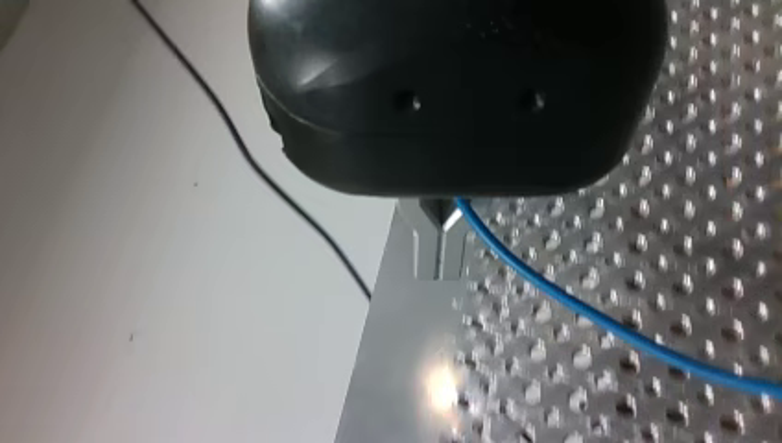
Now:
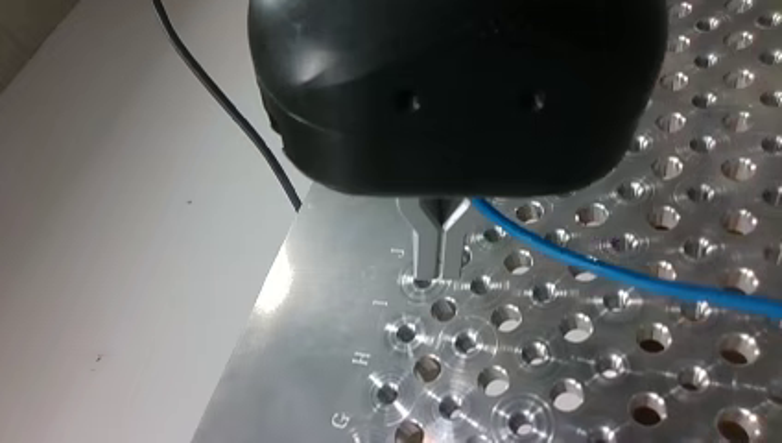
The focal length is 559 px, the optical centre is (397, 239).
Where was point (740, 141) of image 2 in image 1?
[683, 263]
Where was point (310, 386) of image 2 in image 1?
out of view
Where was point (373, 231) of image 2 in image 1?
[429, 324]
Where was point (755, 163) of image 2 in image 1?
[693, 282]
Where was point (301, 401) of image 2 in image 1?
out of view
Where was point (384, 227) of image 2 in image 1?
[437, 321]
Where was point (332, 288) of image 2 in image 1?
[406, 369]
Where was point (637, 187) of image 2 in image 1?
[614, 297]
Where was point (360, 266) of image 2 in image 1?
[423, 352]
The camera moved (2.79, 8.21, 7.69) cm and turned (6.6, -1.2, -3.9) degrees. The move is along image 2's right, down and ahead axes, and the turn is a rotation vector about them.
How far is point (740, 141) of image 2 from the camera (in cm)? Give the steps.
Same point in image 1: (683, 263)
Lens distortion: small
With the camera's turn undone = (683, 263) rotated by (-6.6, 1.2, 3.9) degrees = (697, 349)
Parallax in y = 349 - 141 = 208 px
Pixels from centre = 349 - 239 = 110 px
Depth = (focal length * move down - pixels from centre * move ahead) / parallax = (559 * 8.21 - 110 * 7.69) / 208 = (4589.39 - 845.9) / 208 = 3743.49 / 208 = 18.0 cm
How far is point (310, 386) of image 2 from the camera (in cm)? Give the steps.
Same point in image 1: out of view, so can't triangulate
Depth by eye: about 18.0 cm
